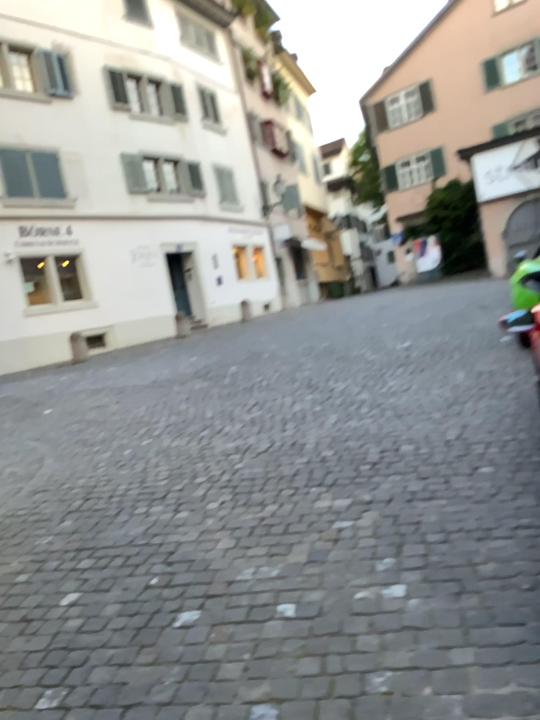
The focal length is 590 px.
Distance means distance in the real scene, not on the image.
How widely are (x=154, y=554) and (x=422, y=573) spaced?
1.43m

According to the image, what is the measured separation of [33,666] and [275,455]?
7.82ft

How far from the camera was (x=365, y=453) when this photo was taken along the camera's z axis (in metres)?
4.09

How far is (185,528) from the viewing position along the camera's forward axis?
3.40 metres

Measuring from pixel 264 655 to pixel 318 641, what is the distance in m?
0.20

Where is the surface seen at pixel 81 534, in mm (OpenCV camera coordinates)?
(-1146, 1116, 3613)

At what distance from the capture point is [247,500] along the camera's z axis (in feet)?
12.0

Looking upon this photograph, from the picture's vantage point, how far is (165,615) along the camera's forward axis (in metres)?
2.52

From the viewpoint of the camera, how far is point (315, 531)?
9.94 feet

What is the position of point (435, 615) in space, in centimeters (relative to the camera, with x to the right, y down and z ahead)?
(61, 96, 215)

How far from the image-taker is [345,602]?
2.35 m

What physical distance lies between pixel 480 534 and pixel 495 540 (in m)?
0.08

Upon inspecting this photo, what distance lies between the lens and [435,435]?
163 inches

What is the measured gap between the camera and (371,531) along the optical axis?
2.90 metres

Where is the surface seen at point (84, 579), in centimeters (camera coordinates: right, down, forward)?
(-94, 116, 300)

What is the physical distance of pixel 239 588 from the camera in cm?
262
